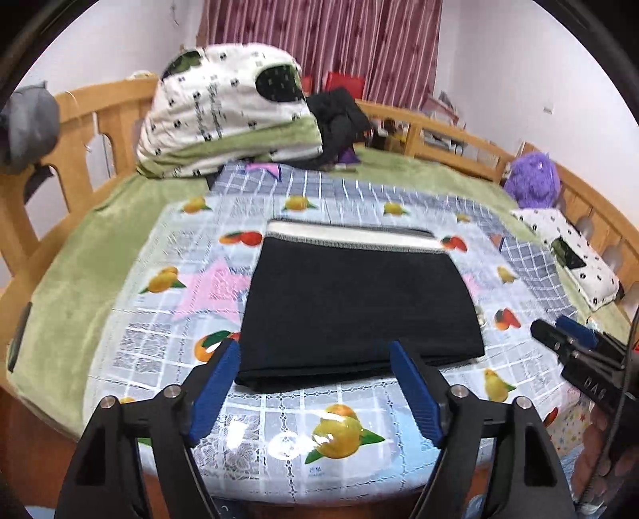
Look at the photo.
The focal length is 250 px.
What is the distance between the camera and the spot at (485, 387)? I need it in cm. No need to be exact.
That's 26 centimetres.
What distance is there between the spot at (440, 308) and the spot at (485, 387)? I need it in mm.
They're about 142 millimetres apart.
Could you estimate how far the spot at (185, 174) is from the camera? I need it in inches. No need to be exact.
I'd say 26 inches.
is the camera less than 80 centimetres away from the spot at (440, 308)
Yes.
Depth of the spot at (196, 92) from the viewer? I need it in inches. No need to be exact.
21 inches from the camera.
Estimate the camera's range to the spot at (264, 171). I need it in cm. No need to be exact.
66 centimetres or so.
